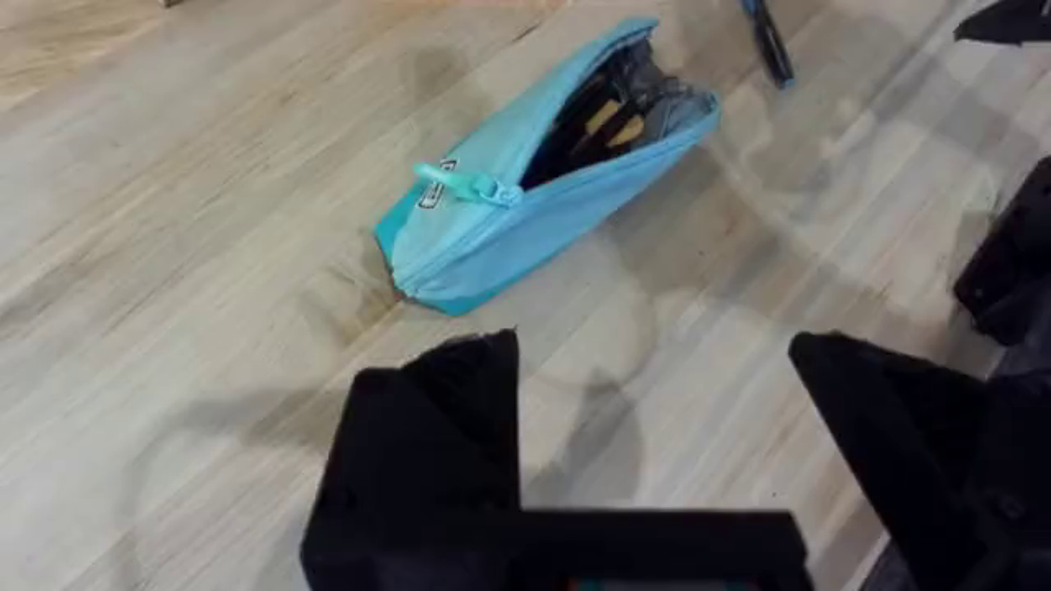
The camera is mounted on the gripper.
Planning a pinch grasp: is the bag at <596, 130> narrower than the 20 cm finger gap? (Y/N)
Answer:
Y
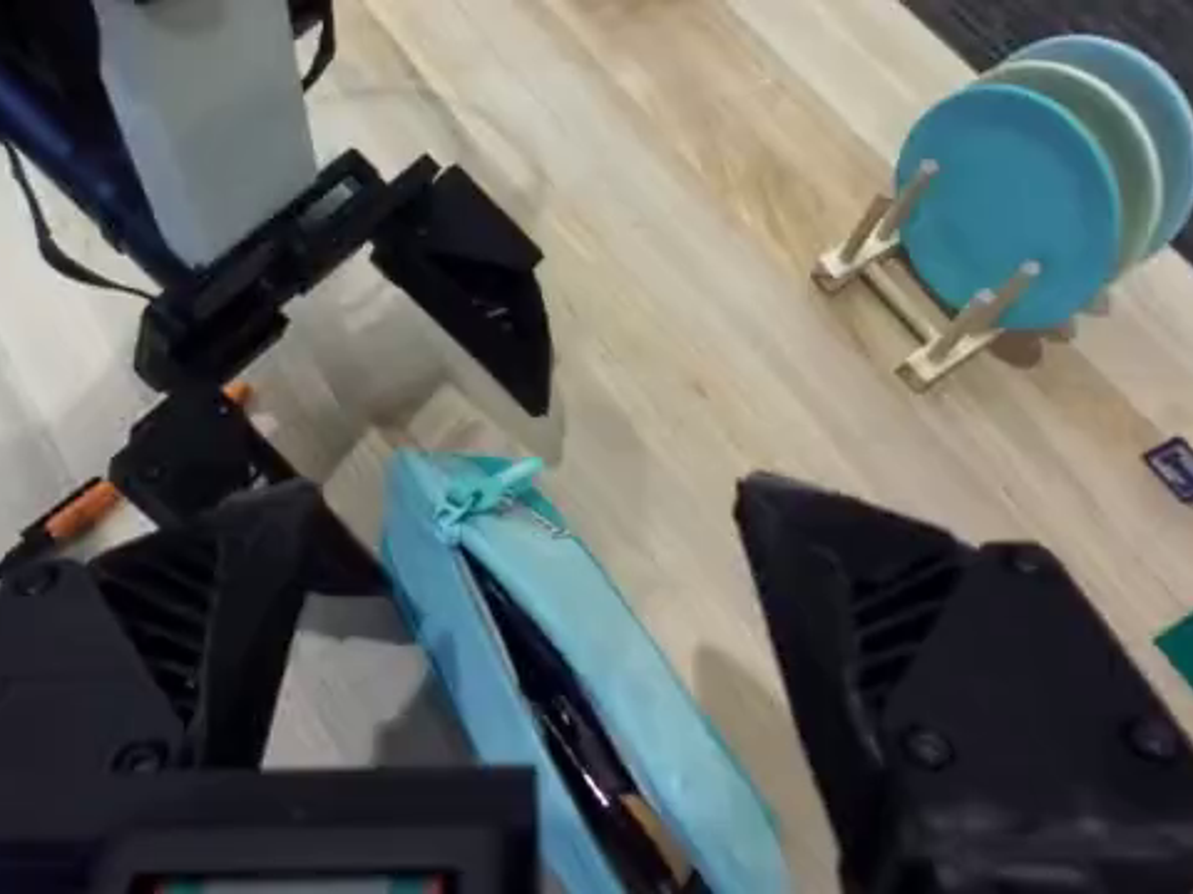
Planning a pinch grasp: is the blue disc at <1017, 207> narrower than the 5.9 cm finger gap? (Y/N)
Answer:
N
